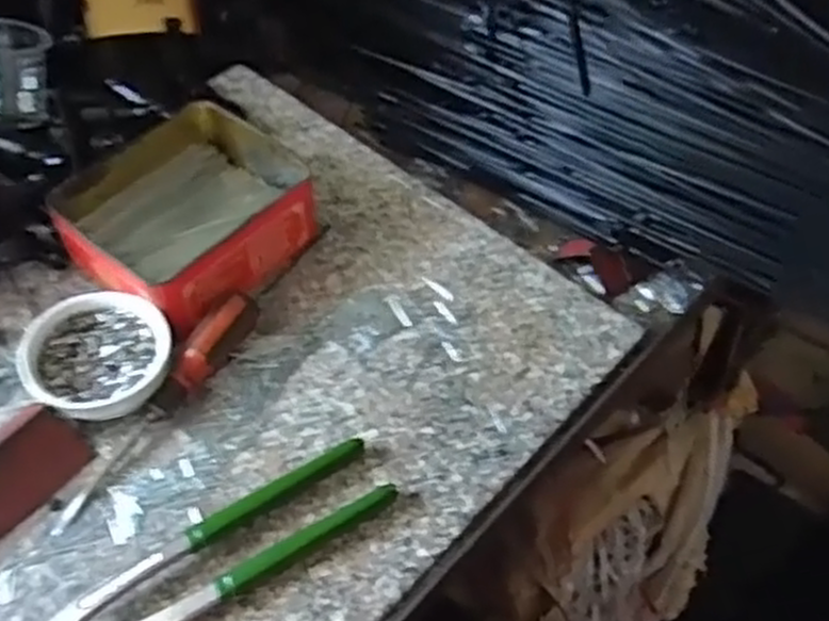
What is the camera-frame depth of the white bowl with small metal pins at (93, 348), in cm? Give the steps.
Edge pixels: (15, 355), (172, 355)
True size across the line of sight ≈ 8.3 cm
Size in the image = 172 − 15 = 157 px
Focal length ≈ 850 px
Distance = focal length × true size ÷ size in the image = 850 × 8.3 ÷ 157 = 44.9 cm
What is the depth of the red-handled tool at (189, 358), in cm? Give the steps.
Edge pixels: (256, 305), (52, 532)
True size across the line of sight ≈ 15.7 cm
Size in the image = √((256 − 52)² + (532 − 305)²) = 305 px
Distance = focal length × true size ÷ size in the image = 850 × 15.7 ÷ 305 = 43.8 cm
